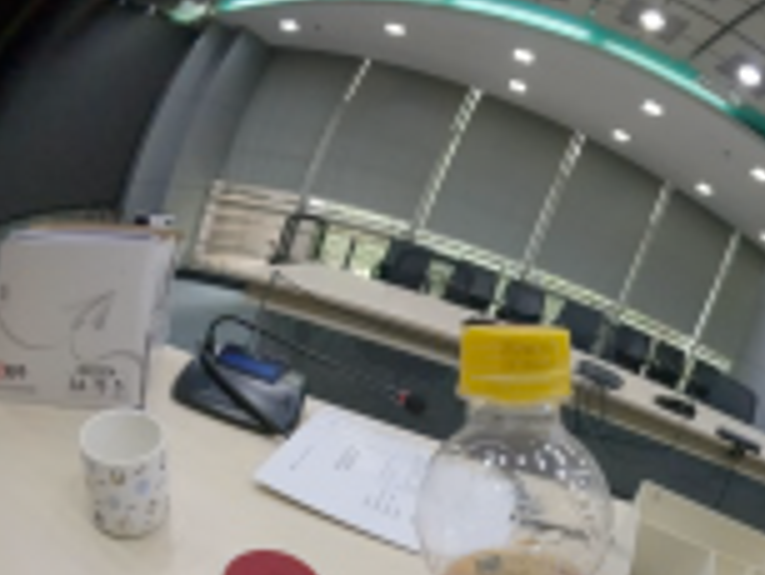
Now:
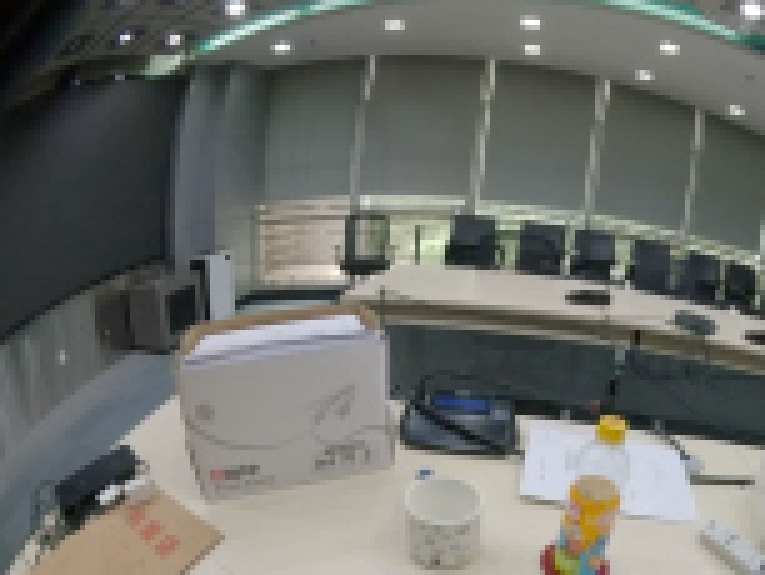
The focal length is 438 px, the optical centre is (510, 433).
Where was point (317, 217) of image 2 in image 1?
[266, 208]
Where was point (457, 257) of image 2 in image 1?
[382, 278]
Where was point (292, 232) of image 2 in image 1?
[239, 219]
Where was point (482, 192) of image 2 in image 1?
[427, 221]
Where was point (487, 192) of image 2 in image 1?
[432, 222]
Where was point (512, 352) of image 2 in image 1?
[398, 374]
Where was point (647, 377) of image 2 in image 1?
hidden
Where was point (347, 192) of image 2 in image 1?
[299, 189]
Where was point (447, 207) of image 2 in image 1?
[388, 227]
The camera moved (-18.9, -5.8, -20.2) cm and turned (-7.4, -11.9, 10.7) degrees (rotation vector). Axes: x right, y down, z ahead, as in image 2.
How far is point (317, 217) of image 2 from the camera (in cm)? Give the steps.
In image 1: (266, 208)
Lens distortion: too large to triangulate
Depth ≈ 433.9 cm
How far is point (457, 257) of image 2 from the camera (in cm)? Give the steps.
In image 1: (382, 278)
Lens distortion: too large to triangulate
Depth ≈ 446.4 cm
